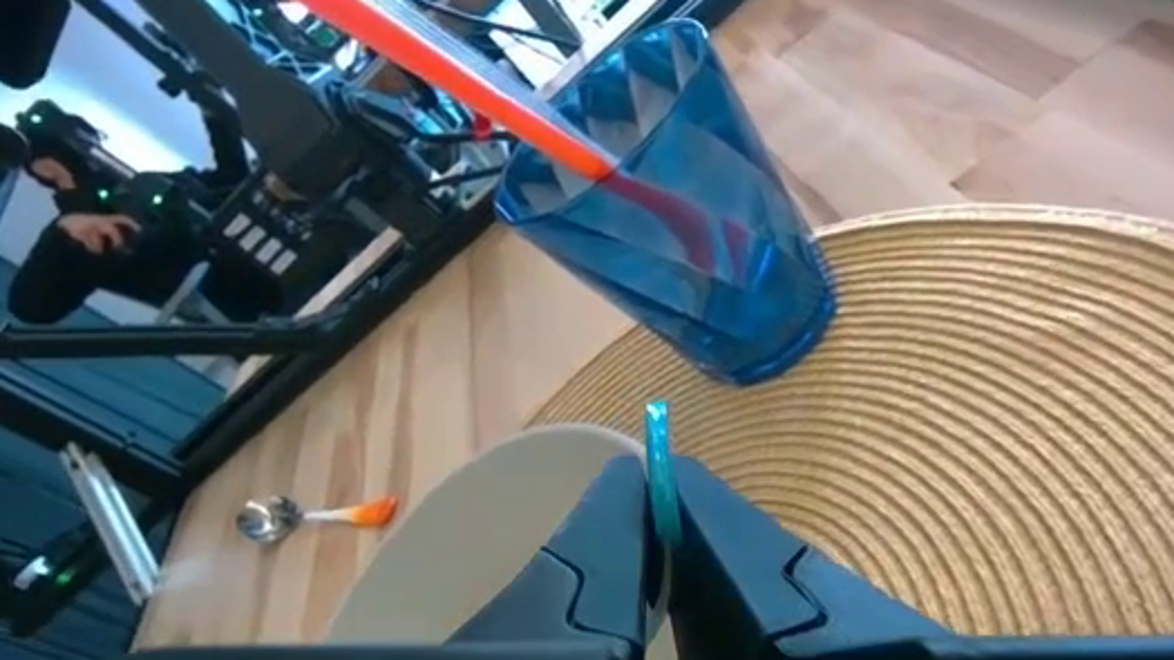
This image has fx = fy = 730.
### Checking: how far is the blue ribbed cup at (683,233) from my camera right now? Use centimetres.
22.7 centimetres

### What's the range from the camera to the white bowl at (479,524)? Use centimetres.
26.8 centimetres

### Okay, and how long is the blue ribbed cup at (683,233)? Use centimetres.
12.9 centimetres

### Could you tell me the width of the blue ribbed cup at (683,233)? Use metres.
0.072 metres

